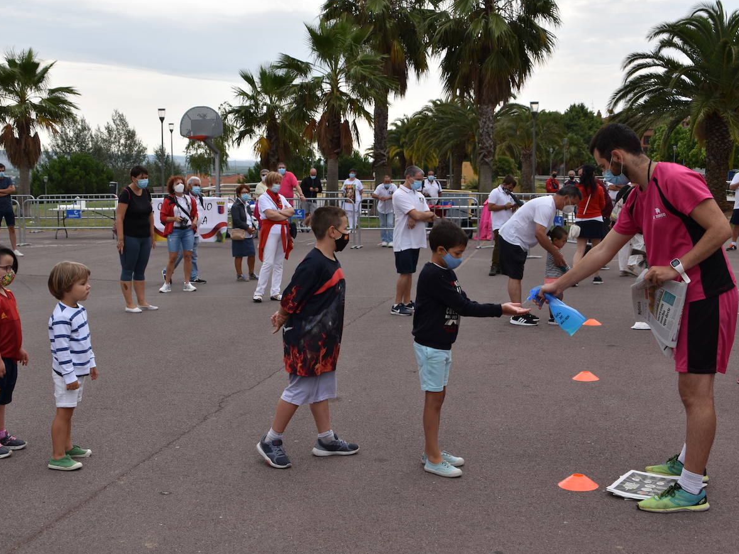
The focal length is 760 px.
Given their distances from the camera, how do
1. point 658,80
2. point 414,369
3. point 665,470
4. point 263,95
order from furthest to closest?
point 263,95
point 658,80
point 414,369
point 665,470

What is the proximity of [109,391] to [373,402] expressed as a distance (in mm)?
2155

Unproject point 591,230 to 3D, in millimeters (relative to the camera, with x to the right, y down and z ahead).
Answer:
(3431, -716, 11823)

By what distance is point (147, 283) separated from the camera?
12.7 meters

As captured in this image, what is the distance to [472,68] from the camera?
1063 inches

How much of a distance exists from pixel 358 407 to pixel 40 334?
4564mm

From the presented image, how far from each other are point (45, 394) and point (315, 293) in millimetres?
2827

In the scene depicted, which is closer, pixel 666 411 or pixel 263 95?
pixel 666 411

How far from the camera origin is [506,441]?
4.93m

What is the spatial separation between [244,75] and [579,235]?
20.4m

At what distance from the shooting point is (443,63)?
91.8 ft

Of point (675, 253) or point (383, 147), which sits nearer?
point (675, 253)

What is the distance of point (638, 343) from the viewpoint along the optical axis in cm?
781

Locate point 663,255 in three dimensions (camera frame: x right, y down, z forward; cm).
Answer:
(152, -11, 395)

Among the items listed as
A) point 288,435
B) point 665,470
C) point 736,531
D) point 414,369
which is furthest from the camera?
point 414,369

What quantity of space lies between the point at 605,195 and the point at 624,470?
8.35 meters

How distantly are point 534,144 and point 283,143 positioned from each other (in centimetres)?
1490

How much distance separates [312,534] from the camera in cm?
364

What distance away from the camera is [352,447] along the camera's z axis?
473cm

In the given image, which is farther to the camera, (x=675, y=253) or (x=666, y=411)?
(x=666, y=411)

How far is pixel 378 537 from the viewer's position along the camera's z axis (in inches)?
142

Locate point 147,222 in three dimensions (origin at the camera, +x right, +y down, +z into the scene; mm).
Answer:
(-2812, -688, 9483)

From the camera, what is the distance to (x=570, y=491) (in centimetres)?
415
